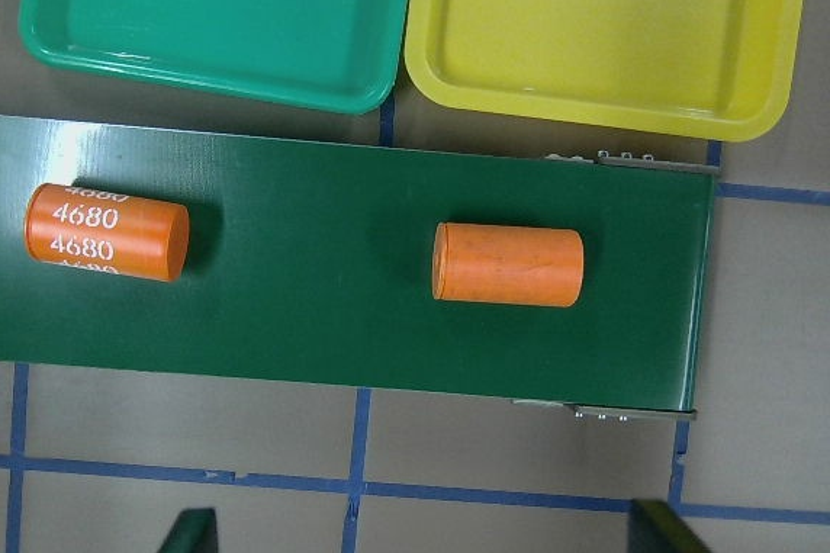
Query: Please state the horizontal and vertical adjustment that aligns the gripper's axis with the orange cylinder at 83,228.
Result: left by 17.6 centimetres; up by 5.9 centimetres
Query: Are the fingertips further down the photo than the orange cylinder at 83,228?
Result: yes
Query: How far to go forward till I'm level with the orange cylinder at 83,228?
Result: 23.3 centimetres
